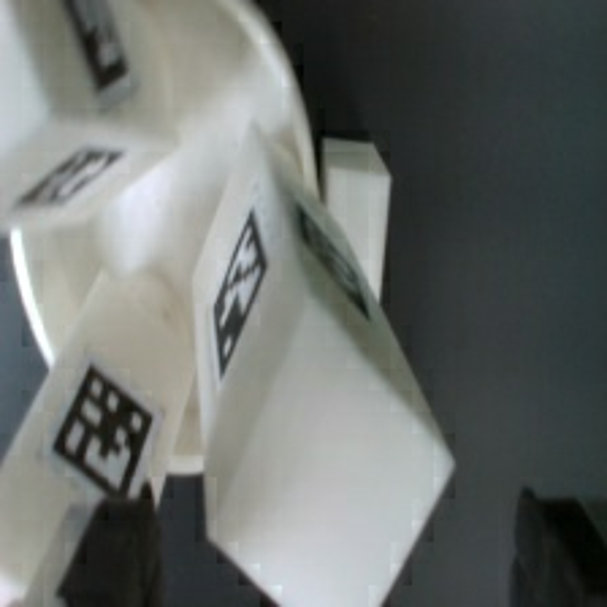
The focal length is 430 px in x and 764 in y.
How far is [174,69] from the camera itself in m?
0.151

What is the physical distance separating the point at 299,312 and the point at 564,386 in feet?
0.552

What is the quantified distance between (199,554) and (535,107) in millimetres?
184

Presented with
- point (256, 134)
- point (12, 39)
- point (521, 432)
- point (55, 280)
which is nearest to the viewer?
point (12, 39)

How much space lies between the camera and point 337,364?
0.258 feet

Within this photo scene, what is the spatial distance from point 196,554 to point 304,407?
148mm

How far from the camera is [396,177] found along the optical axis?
0.561 feet

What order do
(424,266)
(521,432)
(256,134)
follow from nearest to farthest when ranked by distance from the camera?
1. (256,134)
2. (424,266)
3. (521,432)

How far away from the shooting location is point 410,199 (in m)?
0.173

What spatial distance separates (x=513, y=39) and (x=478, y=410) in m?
0.091

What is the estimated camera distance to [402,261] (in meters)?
0.179

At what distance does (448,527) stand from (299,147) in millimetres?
136

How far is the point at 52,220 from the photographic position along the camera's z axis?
0.396 ft

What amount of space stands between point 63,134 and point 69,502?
56 millimetres

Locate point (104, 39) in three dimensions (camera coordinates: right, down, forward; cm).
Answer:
(-4.7, -3.4, 9.9)

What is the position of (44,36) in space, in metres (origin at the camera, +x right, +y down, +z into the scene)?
(-0.046, -0.026, 0.075)

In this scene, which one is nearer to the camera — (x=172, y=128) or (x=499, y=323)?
(x=172, y=128)

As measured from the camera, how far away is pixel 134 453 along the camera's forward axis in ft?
0.406

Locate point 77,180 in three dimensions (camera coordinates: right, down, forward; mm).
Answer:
(-58, -17, 107)

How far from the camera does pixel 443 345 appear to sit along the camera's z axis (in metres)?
0.188

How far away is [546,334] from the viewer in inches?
7.46

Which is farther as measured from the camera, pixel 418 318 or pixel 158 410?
pixel 418 318

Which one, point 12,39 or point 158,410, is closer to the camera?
point 12,39
